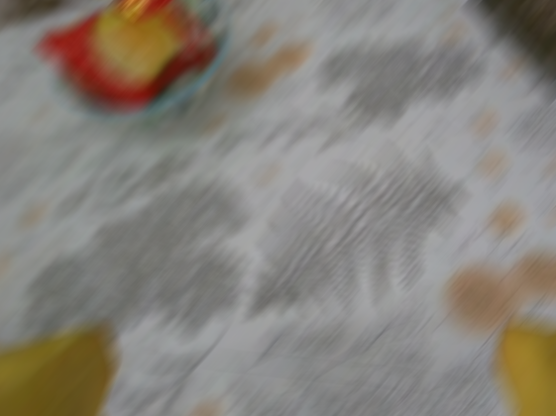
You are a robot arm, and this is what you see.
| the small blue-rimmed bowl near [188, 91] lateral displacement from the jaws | Left: 7.5 centimeters |
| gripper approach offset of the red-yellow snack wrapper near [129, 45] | 22.3 centimeters |
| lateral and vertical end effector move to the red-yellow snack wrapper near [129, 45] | Left: 12.0 centimeters, up: 5.5 centimeters |
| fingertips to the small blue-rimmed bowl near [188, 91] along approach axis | 19.8 centimeters |
